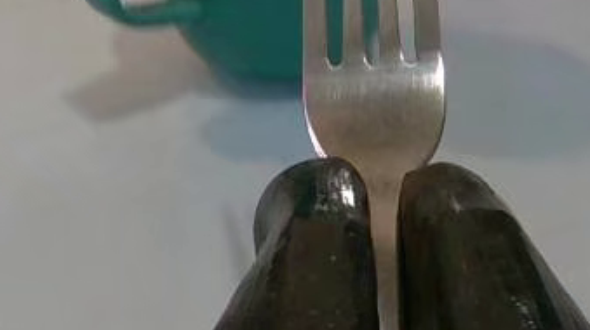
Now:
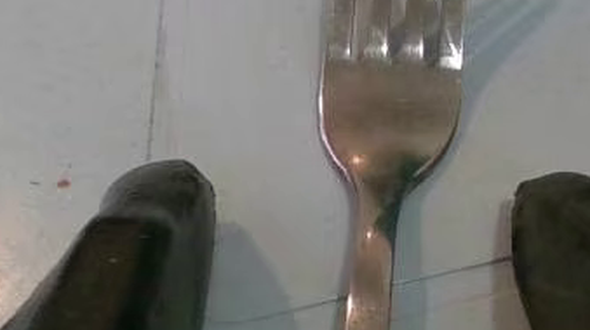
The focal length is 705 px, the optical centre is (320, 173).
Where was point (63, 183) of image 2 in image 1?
out of view
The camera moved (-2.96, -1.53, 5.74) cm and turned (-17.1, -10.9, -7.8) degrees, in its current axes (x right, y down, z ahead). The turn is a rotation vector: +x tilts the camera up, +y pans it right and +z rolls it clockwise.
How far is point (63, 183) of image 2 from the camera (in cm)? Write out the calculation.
Match in image 1: out of view, so can't triangulate
Estimated depth ≈ 11.8 cm
